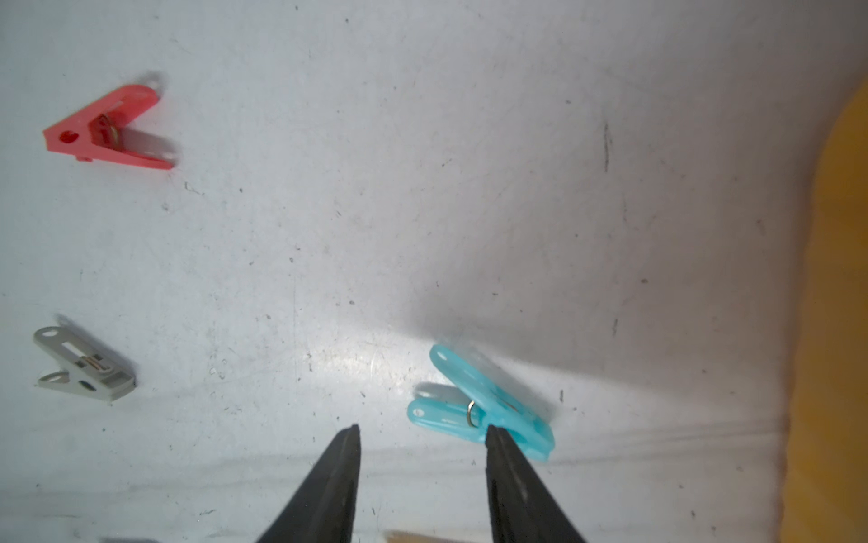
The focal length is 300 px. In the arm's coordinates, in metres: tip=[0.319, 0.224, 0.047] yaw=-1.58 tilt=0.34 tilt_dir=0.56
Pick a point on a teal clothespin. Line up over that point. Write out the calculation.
Teal clothespin: pixel (488, 410)
Spot straight below the gripper: (441, 387)
Offset right in the image: about 0.019 m
Offset up in the image: about -0.004 m
Image right, in the arm's axes = (cos(yaw), sin(yaw)) = (cos(-1.58), sin(-1.58)) = (-0.009, -1.000)
Image up, in the arm's axes = (-sin(yaw), cos(yaw)) = (1.000, -0.009)
Move = offset right * image right + offset up * image up = 0.019 * (-0.009, -1.000) + (-0.004) * (1.000, -0.009) = (-0.004, -0.019) m
New position = tip + move = (0.319, 0.224) + (-0.004, -0.019) = (0.315, 0.205) m
Distance to move = sqrt((-0.004)^2 + (-0.019)^2) = 0.019 m
Lined up to begin with (within 0.02 m)? 0.019 < 0.02, so yes
